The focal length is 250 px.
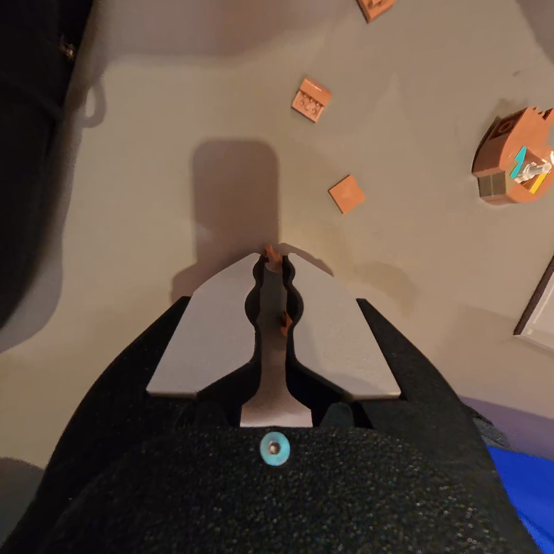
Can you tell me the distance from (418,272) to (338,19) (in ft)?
0.487

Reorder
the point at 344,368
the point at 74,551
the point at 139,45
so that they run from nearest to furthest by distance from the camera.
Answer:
the point at 74,551, the point at 344,368, the point at 139,45

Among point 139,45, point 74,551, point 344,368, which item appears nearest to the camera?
point 74,551

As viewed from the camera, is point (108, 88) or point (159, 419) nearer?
point (159, 419)

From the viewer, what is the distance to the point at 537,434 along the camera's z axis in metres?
0.182

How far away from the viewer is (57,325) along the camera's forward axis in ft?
0.476

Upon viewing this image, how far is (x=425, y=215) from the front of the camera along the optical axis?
0.506ft

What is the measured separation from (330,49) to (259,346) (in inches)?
6.33

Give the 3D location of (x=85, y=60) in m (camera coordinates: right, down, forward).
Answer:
(-0.098, -0.111, 0.128)

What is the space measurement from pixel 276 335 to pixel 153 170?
0.119m

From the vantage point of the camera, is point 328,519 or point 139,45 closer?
point 328,519

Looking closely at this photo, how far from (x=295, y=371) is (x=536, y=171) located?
168 mm

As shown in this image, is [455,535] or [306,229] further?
[306,229]

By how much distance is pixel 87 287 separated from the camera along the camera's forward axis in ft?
0.471

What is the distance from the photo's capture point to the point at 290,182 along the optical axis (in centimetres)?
14.5

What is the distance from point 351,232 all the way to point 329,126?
0.200 feet

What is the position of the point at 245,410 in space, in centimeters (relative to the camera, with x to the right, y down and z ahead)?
(-2.0, 8.6, 16.2)

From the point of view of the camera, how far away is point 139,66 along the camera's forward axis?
0.130m

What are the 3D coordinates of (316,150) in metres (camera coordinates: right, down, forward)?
(0.023, -0.072, 0.144)

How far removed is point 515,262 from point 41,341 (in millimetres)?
294

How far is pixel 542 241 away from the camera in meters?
0.162

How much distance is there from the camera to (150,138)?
0.136 m

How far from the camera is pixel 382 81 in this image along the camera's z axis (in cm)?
14.2
